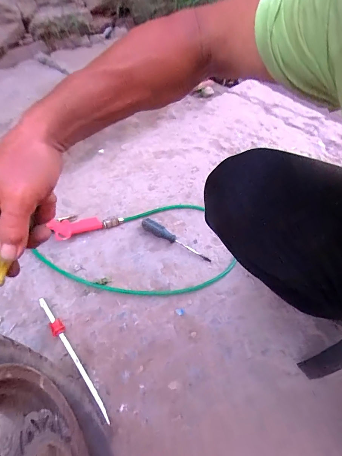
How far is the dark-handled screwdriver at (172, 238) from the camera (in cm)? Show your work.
Opposite edges: (142, 220), (211, 261)
Actual span parallel to the image plane ≈ 19.7 cm
Span in the image = √((211 − 142)² + (261 − 220)²) = 80 px
Focal length ≈ 280 px
Distance from the camera = focal length × actual span ÷ span in the image = 280 × 19.7 ÷ 80 = 69.0 cm
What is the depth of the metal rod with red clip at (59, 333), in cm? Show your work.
Opposite edges: (43, 299), (107, 424)
Actual span parallel to the image plane ≈ 26.0 cm
Span in the image = √((107 − 43)² + (424 − 299)²) = 140 px
Distance from the camera = focal length × actual span ÷ span in the image = 280 × 26.0 ÷ 140 = 52.0 cm
